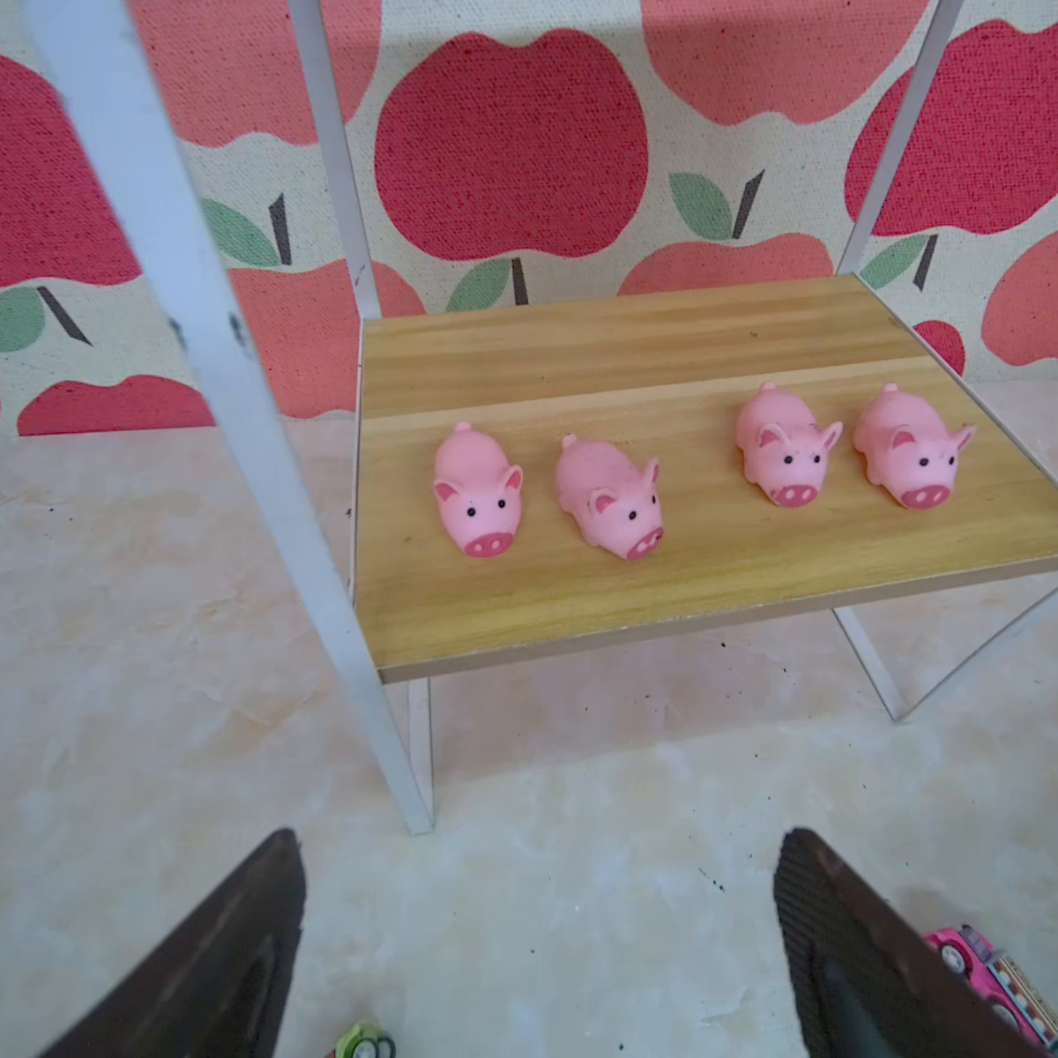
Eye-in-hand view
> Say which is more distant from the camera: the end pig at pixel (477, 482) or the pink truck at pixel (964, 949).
the pink truck
